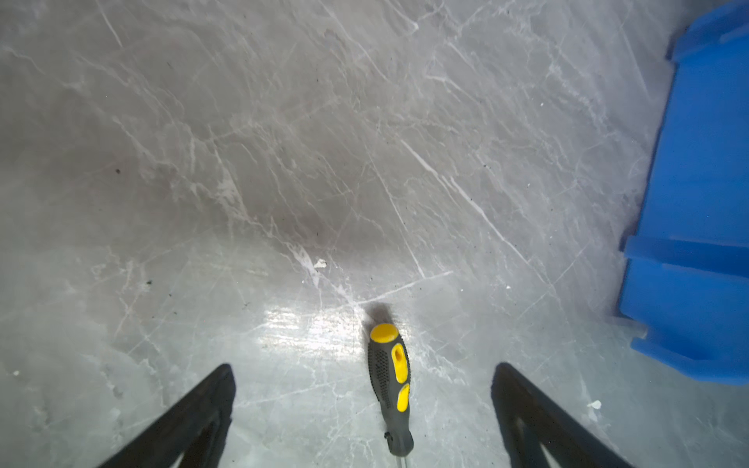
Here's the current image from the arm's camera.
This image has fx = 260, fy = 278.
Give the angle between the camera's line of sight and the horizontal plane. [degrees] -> 78
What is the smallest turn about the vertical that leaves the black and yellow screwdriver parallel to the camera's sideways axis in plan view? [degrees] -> 84
